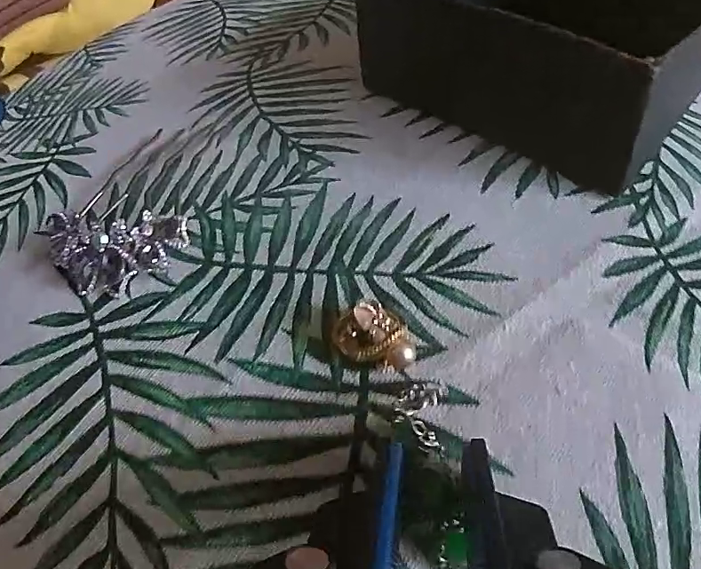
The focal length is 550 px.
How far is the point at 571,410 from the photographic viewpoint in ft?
0.431

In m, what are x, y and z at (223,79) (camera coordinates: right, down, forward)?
(-0.069, -0.107, 0.268)

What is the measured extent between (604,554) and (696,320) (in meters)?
0.081

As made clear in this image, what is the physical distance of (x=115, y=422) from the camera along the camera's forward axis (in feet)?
0.475

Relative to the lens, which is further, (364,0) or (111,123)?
(111,123)

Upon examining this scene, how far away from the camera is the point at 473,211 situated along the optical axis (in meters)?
0.182

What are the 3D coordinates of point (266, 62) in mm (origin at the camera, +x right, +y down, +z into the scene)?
(-48, -119, 275)

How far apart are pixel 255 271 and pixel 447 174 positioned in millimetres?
78

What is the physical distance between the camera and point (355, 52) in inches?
10.66

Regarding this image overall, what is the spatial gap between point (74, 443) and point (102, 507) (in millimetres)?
23

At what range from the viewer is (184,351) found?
0.518ft

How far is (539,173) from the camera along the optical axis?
194mm

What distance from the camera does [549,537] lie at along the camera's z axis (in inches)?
3.17

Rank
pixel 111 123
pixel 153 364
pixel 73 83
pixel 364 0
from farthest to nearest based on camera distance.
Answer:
1. pixel 73 83
2. pixel 111 123
3. pixel 364 0
4. pixel 153 364

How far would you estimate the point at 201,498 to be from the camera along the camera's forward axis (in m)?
0.128

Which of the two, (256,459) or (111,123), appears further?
(111,123)

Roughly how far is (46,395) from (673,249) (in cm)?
21.3
